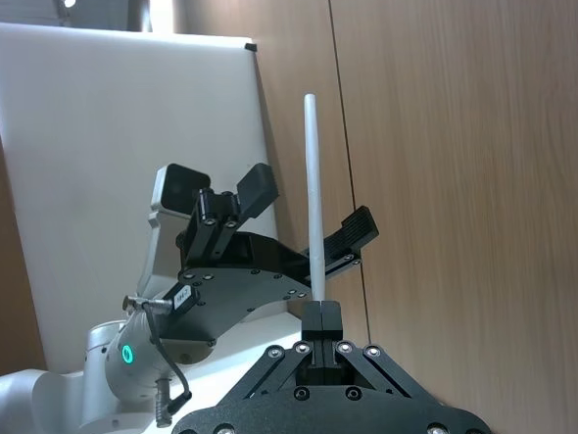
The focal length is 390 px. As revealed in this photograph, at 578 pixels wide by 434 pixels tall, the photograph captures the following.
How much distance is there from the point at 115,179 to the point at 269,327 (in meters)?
0.47

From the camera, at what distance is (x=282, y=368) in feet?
0.42

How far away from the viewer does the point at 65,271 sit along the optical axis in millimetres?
767

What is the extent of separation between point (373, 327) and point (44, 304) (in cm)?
63.2

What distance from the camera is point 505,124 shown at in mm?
378

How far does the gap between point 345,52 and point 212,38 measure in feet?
1.40

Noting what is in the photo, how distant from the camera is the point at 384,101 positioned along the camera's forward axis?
0.54 m

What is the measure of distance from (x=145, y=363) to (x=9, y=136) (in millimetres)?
675

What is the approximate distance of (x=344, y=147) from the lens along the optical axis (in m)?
0.65

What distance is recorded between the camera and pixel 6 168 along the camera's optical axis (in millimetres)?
738

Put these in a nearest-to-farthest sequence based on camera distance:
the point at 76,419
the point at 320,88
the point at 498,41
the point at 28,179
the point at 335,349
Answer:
the point at 335,349 → the point at 76,419 → the point at 498,41 → the point at 320,88 → the point at 28,179

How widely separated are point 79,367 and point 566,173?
88.0cm

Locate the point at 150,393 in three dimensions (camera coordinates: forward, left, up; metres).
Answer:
(0.290, 0.105, -0.134)

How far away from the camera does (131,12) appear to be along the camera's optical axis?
307.9 centimetres

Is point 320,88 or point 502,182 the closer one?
point 502,182

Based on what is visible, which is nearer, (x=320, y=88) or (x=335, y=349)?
(x=335, y=349)

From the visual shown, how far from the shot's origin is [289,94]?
2.607ft

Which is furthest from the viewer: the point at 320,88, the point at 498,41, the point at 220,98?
the point at 220,98

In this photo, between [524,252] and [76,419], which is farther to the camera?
[524,252]

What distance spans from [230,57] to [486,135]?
26.63 inches

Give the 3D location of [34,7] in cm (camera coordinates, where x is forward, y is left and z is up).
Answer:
(299.4, 196.1, 162.0)

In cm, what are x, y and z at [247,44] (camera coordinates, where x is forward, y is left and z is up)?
(92.2, 9.9, 41.2)

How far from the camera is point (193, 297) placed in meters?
0.23
